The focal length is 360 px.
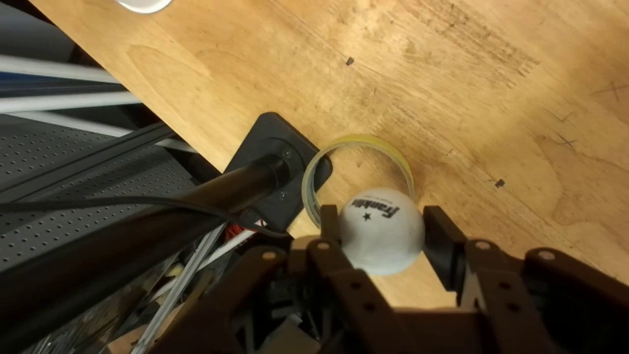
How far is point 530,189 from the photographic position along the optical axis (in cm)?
24.9

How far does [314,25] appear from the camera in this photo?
270 millimetres

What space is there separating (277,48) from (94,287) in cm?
21.1

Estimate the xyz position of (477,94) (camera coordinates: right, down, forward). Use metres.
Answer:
(0.110, -0.058, 0.245)

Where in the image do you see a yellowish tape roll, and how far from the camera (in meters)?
[308, 189], 0.281 meters

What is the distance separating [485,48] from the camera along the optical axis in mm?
237

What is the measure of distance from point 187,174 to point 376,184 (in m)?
1.096

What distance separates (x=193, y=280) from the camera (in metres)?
1.483

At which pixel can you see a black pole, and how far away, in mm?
[223,194], 222 mm

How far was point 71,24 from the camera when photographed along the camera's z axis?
347mm

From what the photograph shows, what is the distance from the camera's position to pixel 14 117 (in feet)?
3.116

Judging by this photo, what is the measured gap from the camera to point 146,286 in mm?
1554

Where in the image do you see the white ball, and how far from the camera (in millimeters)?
[382, 238], 150 millimeters

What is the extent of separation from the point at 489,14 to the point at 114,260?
25.3 centimetres

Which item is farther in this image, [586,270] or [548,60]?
[548,60]

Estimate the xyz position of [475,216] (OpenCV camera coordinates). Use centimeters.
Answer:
(11.8, 2.7, 26.6)

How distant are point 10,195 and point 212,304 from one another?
81.2 cm

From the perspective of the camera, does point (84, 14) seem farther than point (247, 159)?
Yes

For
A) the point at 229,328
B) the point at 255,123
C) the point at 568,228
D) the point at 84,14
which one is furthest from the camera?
the point at 84,14

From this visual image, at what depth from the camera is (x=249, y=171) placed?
0.255 m
